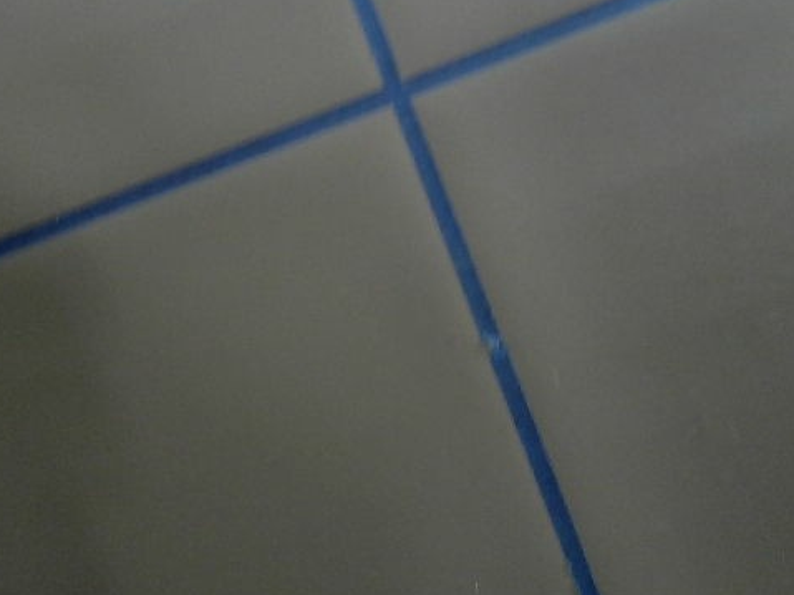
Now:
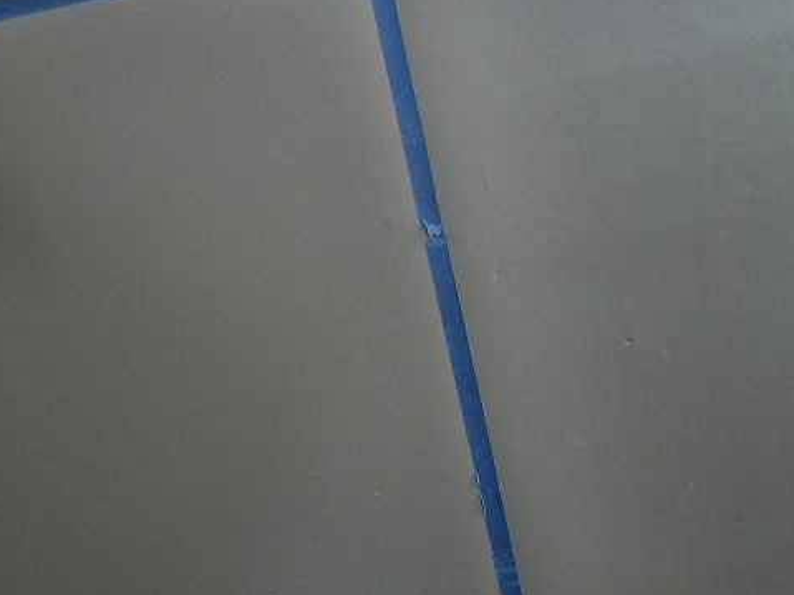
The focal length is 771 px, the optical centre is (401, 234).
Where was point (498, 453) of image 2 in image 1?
[584, 543]
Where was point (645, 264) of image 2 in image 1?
[699, 352]
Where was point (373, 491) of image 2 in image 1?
[473, 587]
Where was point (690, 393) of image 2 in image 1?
[765, 470]
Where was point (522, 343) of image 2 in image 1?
[592, 438]
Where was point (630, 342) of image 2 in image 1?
[696, 427]
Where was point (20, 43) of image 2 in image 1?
[131, 232]
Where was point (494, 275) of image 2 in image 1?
[556, 378]
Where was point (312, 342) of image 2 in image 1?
[400, 455]
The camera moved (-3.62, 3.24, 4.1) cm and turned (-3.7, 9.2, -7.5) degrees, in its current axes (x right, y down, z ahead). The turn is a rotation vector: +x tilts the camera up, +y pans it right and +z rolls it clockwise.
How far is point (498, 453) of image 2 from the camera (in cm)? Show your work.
Same point in image 1: (584, 543)
Lens distortion: small
Corrected for the turn = (584, 543) rotated by (3.7, -9.2, 7.5) degrees = (418, 493)
Disparity in x = 418 - 498 = -80 px
Pixels from centre = 418 - 401 = 17 px
Depth = (focal length * move right - pixels from centre * move ahead) / disparity = (771 * (-3.62) - 17 * 4.1) / (-80) = (-2791.02 - 69.7) / (-80) = -2860.72 / (-80) = 35.8 cm
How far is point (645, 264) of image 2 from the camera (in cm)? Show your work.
Same point in image 1: (699, 352)
Lens distortion: small
Corrected for the turn = (699, 352) rotated by (3.7, -9.2, 7.5) degrees = (549, 325)
Disparity in x = 549 - 645 = -96 px
Pixels from centre = 549 - 401 = 148 px
Depth = (focal length * move right - pixels from centre * move ahead) / disparity = (771 * (-3.62) - 148 * 4.1) / (-96) = (-2791.02 - 606.8) / (-96) = -3397.82 / (-96) = 35.4 cm
